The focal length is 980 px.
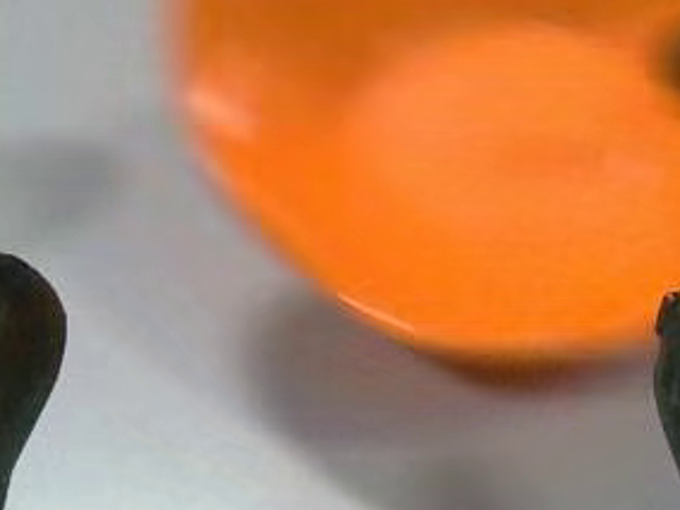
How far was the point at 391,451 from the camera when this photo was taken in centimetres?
26.1

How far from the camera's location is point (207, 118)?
0.26 m

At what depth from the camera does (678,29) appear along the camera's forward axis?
0.986 ft

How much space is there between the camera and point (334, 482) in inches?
9.96

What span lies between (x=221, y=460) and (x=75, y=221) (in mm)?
127

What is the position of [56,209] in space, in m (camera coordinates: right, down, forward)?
(-0.104, -0.017, 0.353)

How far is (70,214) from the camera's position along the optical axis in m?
0.35

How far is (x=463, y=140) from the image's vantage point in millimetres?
300

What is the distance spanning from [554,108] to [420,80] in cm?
4.3

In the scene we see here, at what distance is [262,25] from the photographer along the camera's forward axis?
0.29m

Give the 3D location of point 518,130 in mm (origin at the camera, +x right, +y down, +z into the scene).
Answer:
(53, -38, 300)

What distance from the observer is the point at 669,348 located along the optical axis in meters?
0.10

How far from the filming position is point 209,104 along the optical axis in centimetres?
26.6

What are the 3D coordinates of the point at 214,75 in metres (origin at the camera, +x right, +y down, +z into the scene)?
(-0.036, -0.051, 0.274)
